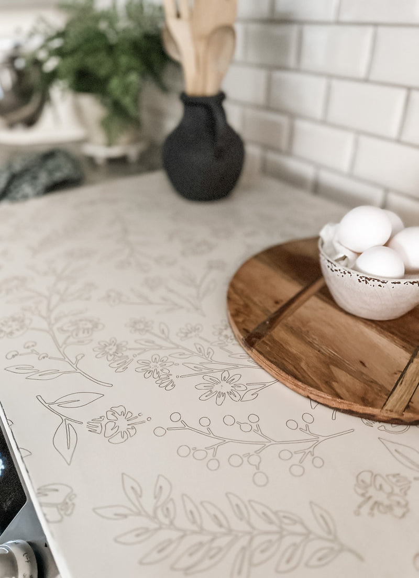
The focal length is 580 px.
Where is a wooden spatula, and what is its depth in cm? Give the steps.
Pixel: (218, 56)
Opposite edges: (210, 93), (226, 26)
Size in the image = √((226 - 210)² + (93 - 26)²) = 69 px
True size ≈ 10.7 cm
Distance = focal length × true size / size in the image = 580 × 10.7 / 69 = 89.9 cm
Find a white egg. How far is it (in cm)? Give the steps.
Pixel: (364, 228)
Opposite edges: (337, 237), (389, 220)
Size in the image = √((389 - 337)² + (237 - 220)²) = 55 px
True size ≈ 6.2 cm
Distance = focal length × true size / size in the image = 580 × 6.2 / 55 = 65.4 cm
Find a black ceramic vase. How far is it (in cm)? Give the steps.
Pixel: (202, 150)
Opposite edges: (202, 97), (204, 200)
Size in the image = √((204 - 202)² + (200 - 97)²) = 103 px
True size ≈ 16.4 cm
Distance = focal length × true size / size in the image = 580 × 16.4 / 103 = 92.3 cm
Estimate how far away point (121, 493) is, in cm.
52.9
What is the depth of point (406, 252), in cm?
64.5
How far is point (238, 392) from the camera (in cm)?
61.2
